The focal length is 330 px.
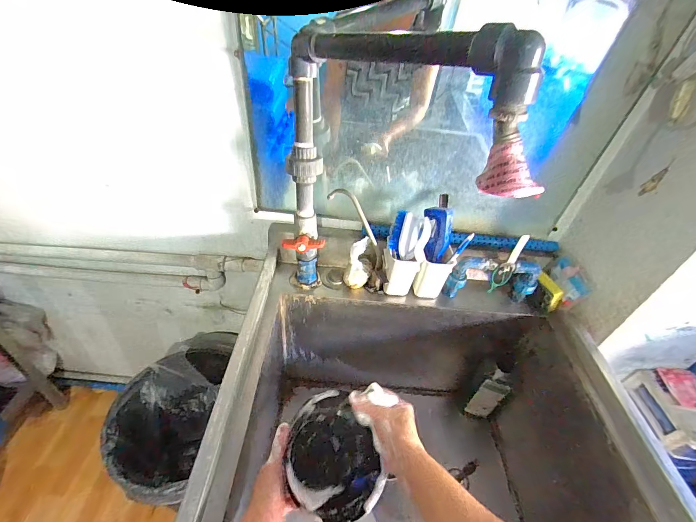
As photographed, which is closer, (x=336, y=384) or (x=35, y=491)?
(x=336, y=384)

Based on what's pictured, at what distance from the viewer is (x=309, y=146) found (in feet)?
2.010

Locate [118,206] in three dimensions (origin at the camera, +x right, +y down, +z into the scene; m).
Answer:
(-0.603, -0.142, 0.861)

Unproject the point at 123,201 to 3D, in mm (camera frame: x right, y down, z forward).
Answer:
(-586, -154, 854)

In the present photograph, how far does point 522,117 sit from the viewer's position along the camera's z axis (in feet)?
1.122

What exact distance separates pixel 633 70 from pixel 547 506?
959 millimetres

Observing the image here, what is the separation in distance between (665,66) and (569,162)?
8.87 inches

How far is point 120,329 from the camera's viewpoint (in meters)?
1.249

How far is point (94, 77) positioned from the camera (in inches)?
27.78

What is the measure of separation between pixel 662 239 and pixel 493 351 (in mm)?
469

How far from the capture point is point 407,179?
75.3cm

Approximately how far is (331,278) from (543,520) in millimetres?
750

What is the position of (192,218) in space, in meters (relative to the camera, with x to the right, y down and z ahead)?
(-0.414, -0.114, 0.871)

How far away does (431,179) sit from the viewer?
750 millimetres

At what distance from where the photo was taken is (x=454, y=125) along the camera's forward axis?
0.652 meters

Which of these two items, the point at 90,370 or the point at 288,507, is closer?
the point at 288,507

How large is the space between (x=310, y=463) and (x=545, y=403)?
61.7 centimetres

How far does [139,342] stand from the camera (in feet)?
4.208

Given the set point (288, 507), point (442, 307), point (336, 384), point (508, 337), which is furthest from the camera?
point (336, 384)

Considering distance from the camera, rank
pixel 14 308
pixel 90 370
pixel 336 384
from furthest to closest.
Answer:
1. pixel 90 370
2. pixel 14 308
3. pixel 336 384

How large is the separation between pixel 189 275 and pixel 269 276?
0.363 metres

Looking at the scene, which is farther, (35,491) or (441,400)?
(35,491)

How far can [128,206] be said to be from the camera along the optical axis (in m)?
0.860
